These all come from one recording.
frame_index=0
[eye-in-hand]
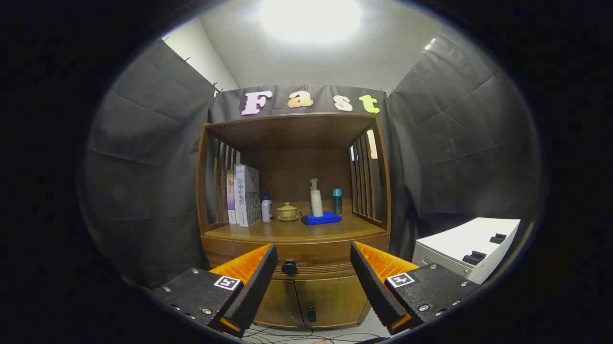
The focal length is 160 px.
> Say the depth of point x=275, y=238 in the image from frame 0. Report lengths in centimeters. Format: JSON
{"value_cm": 37.9}
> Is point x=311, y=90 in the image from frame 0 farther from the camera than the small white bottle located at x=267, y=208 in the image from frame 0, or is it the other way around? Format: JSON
{"value": "point x=311, y=90 in the image from frame 0"}
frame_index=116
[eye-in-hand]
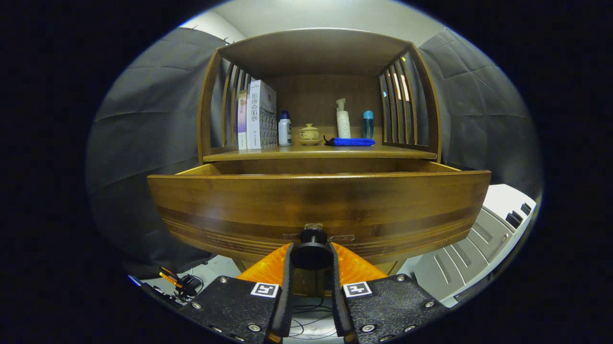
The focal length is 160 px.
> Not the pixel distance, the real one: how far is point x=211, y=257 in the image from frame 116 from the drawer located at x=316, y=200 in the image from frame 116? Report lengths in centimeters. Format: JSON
{"value_cm": 105.4}
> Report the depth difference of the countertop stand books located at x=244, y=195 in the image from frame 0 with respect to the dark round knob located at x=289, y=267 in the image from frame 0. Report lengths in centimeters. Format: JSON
{"value_cm": 17.7}
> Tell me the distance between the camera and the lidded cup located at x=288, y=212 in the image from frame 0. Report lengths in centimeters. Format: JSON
{"value_cm": 57.8}
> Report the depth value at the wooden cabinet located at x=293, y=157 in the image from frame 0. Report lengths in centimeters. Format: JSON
{"value_cm": 72.6}
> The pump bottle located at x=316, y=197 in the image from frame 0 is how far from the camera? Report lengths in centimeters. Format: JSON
{"value_cm": 62.7}
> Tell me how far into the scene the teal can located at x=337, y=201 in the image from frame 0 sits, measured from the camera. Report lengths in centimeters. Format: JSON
{"value_cm": 61.9}
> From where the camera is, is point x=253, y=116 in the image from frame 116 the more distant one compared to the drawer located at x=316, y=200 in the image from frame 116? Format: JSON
{"value": true}
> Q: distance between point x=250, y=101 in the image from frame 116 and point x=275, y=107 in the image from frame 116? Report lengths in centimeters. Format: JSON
{"value_cm": 15.7}
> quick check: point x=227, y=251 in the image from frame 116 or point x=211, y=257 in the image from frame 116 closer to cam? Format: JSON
{"value": "point x=227, y=251 in the image from frame 116"}
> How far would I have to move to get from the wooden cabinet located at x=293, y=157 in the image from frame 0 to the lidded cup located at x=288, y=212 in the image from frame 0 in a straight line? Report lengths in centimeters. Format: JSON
{"value_cm": 30.2}
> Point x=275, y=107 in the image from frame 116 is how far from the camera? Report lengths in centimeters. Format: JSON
{"value_cm": 51.5}
